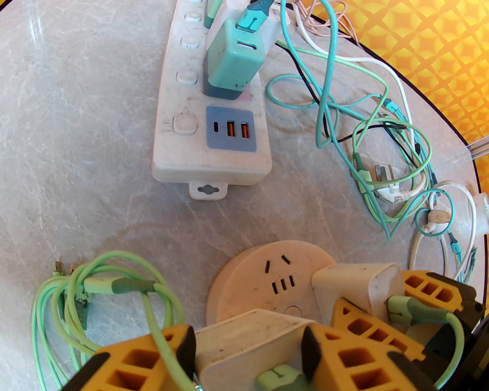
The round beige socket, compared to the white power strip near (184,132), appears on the right side in the image.
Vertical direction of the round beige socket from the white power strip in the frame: down
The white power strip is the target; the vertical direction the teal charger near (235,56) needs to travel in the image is down.
